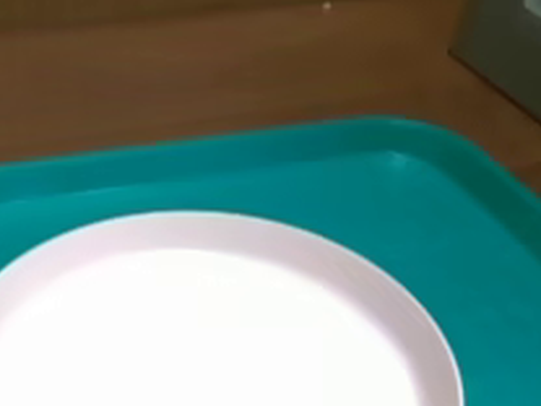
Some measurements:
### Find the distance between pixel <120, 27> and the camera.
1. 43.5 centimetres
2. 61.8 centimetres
2

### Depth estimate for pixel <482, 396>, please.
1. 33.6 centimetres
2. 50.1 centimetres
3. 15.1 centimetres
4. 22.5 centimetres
1

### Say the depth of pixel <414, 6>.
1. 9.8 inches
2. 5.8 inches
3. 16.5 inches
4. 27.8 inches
4

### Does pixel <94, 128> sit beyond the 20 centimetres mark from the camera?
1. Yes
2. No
1

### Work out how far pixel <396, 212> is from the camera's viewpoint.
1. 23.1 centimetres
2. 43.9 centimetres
2

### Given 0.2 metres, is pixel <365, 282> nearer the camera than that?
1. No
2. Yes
1

